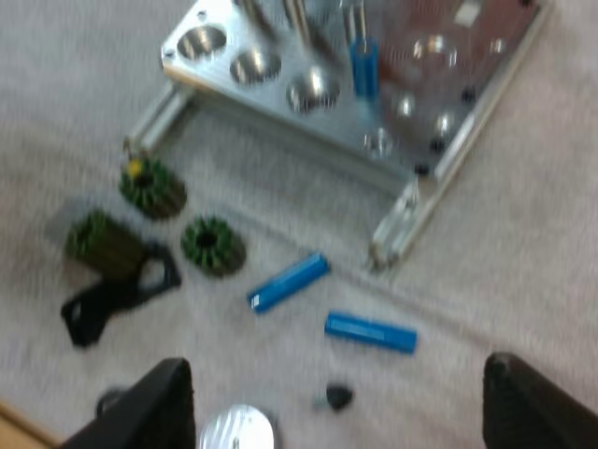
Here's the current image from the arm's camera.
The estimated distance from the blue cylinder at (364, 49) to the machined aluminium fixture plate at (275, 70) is 87 mm.
